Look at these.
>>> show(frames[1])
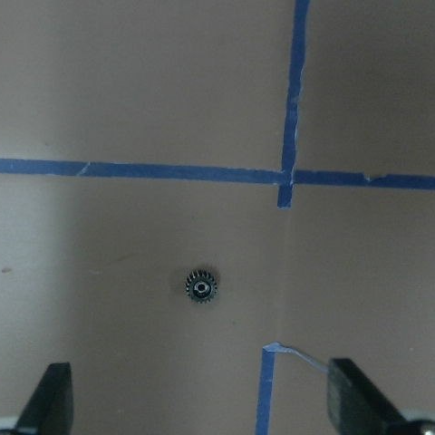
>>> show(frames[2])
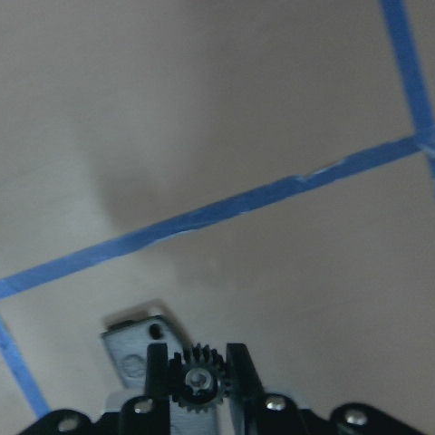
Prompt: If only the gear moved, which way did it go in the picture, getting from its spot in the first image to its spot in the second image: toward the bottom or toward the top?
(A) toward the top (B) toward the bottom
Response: B

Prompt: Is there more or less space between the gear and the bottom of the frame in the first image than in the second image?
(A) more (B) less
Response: A

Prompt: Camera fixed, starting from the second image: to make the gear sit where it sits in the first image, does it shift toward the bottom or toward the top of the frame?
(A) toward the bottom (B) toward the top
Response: B

